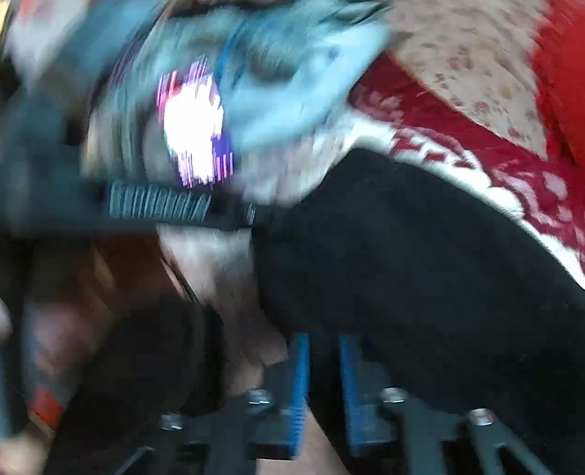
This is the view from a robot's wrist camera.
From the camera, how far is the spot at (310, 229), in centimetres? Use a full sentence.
The distance from the camera to the spot at (310, 229) is 15.5 centimetres.

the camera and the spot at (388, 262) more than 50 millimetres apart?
Yes.

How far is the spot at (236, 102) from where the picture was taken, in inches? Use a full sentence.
The depth of the spot at (236, 102) is 12.9 inches.

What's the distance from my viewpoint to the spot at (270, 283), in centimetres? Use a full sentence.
The distance between the lens and the spot at (270, 283) is 14.7 centimetres.

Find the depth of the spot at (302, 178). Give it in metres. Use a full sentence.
The spot at (302, 178) has a depth from the camera of 0.244 metres.

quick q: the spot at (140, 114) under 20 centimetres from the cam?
No.

